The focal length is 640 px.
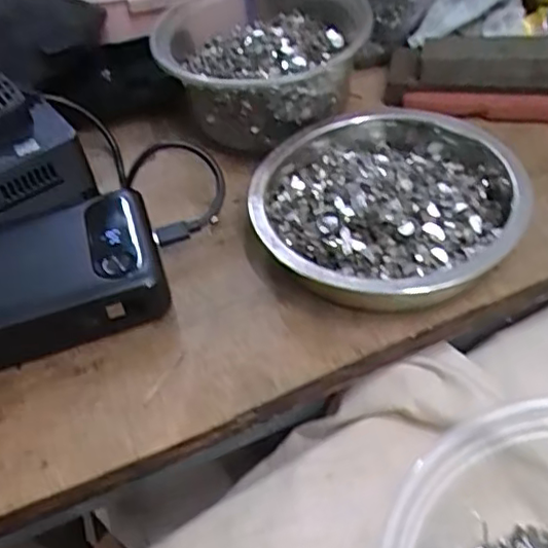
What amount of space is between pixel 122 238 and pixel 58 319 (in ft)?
0.15

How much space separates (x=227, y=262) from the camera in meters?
0.31

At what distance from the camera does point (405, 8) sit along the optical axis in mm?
376

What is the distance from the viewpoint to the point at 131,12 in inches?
15.32

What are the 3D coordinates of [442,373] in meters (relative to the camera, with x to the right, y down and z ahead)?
(0.072, 0.043, 0.276)

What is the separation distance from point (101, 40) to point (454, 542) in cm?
35.2

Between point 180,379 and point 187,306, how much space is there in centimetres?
3.9

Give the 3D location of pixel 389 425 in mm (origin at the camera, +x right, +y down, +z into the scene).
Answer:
(49, 65, 276)

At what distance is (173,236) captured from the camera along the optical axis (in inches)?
12.25

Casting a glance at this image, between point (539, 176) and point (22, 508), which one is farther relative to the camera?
point (539, 176)

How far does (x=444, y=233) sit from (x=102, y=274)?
148 millimetres

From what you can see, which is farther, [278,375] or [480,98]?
[480,98]

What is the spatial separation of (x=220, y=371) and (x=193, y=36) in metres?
0.23

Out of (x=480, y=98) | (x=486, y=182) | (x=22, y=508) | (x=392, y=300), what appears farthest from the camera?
(x=480, y=98)

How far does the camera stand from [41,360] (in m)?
0.28

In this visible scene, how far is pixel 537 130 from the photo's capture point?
13.83 inches

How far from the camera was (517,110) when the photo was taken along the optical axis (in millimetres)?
355

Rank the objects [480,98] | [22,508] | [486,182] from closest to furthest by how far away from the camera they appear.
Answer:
[22,508]
[486,182]
[480,98]

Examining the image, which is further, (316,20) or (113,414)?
(316,20)

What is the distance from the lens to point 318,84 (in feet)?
1.05

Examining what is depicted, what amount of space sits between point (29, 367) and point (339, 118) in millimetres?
193

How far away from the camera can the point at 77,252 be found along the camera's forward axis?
0.947ft

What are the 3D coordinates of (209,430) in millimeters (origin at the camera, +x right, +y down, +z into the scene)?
(-25, 61, 251)
